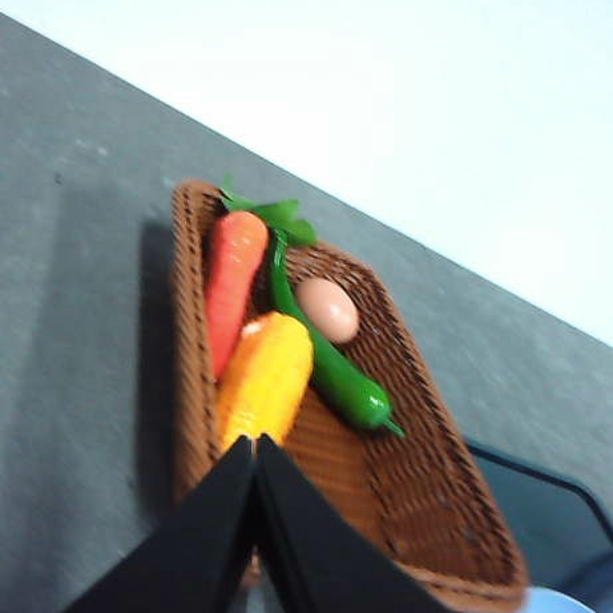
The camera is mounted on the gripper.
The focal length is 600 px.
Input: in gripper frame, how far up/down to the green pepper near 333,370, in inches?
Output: The TCP, moving up or down in the gripper's own frame to center on the green pepper near 333,370, needs to go 4.5 in down.
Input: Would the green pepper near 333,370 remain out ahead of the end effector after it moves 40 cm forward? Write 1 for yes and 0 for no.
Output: 0
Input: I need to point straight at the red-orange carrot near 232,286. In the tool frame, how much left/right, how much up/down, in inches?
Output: The in-plane displacement from the gripper axis to the red-orange carrot near 232,286 amounts to 0.6 in left and 2.1 in down.
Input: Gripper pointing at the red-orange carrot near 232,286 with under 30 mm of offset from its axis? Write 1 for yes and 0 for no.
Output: 0
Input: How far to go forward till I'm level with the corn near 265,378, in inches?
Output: 7.1 in in the pointing direction.
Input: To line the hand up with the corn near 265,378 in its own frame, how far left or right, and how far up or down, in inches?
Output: The in-plane displacement from the gripper axis to the corn near 265,378 amounts to 0.2 in right and 3.0 in down.
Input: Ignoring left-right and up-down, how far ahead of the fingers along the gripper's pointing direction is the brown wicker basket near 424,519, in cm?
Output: Around 18.3 cm to go.
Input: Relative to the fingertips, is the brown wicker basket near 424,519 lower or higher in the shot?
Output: In the shot, the brown wicker basket near 424,519 appears lower than the fingertips.
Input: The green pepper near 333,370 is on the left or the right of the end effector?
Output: Right!
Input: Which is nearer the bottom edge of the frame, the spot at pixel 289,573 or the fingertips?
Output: The spot at pixel 289,573 is closer to the bottom edge than the fingertips.
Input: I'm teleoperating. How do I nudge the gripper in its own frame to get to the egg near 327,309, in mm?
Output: In the gripper's frame, the offset from the fingertips to the egg near 327,309 is 54 mm right, 92 mm down and 324 mm forward.
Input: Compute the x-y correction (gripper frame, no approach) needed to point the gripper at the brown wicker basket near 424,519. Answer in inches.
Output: Move the gripper 3.9 in right and 6.7 in down.
